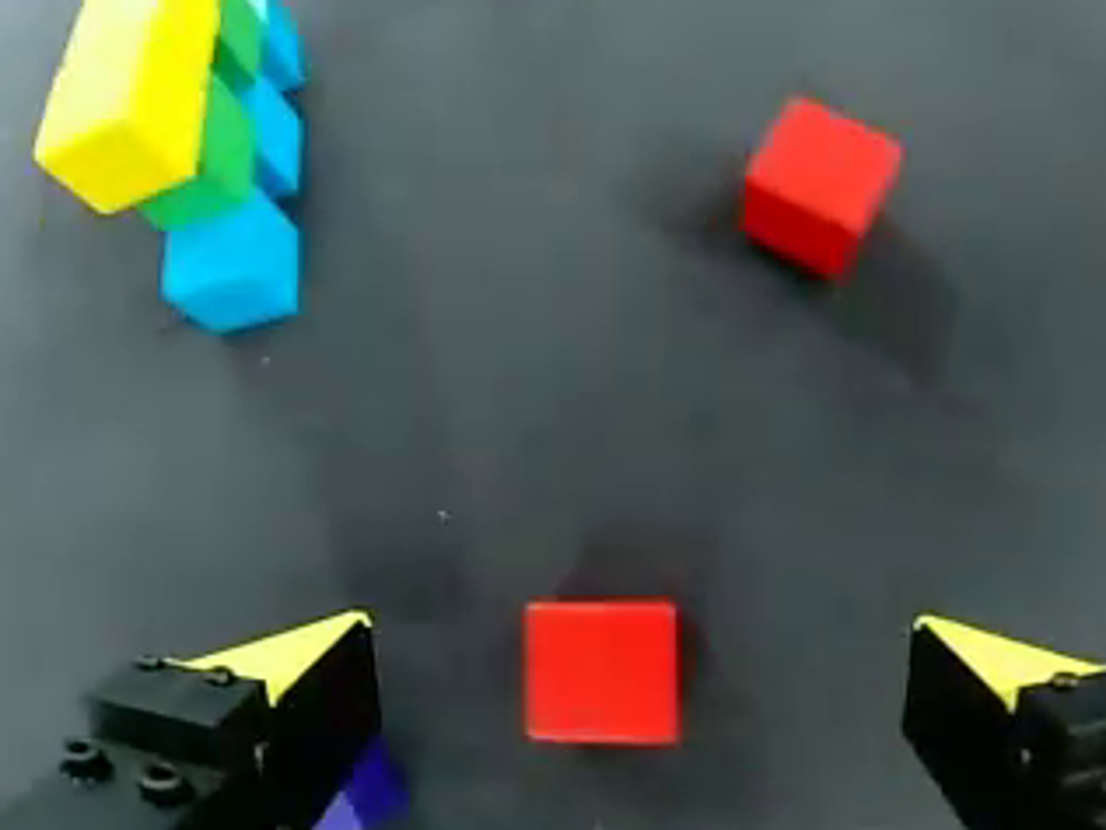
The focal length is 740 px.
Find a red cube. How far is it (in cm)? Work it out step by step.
Position in the image: (820, 176)
Edges: (757, 158), (872, 216)
Apparent size = sqrt((872 - 757)**2 + (216 - 158)**2) = 129 px
Actual size ~ 3.2 cm
Depth = focal length * actual size / apparent size = 740 * 3.2 / 129 = 18.4 cm
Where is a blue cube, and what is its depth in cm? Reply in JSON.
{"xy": [229, 264], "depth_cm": 18.0}
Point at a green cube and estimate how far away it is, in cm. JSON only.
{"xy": [222, 183], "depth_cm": 17.0}
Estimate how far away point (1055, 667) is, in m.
0.081
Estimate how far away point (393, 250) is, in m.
0.209
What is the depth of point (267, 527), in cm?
18.6
